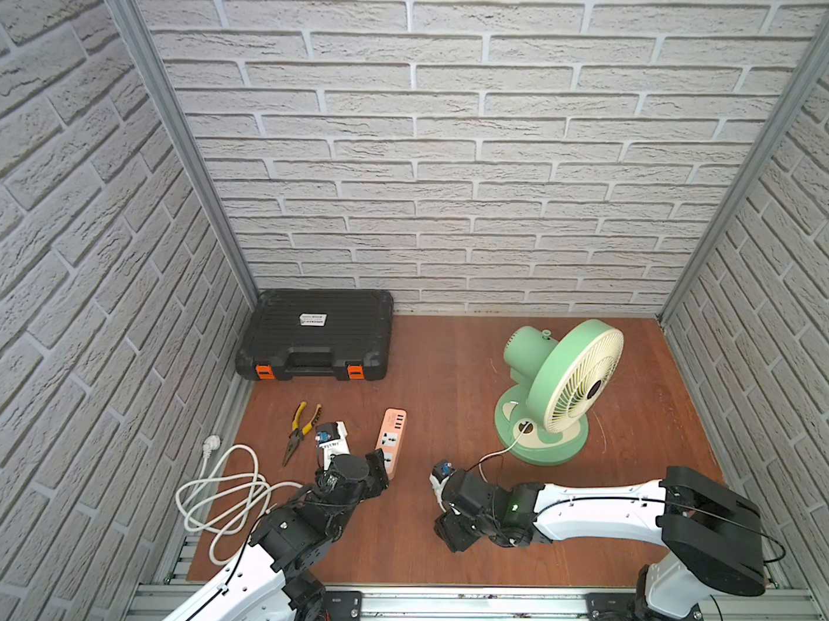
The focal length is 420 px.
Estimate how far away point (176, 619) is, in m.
0.469
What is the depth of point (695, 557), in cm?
43.8
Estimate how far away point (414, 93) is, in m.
0.815
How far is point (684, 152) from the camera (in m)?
0.908
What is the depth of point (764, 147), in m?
0.862
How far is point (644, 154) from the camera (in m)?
0.911
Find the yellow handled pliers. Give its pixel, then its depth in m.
(293, 441), 0.962 m
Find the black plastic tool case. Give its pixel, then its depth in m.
(299, 331), 1.095 m
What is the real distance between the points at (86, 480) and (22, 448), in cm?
12.6
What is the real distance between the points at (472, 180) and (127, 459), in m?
0.871
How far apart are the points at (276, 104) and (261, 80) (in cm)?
4.3
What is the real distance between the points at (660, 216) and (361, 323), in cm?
78.5
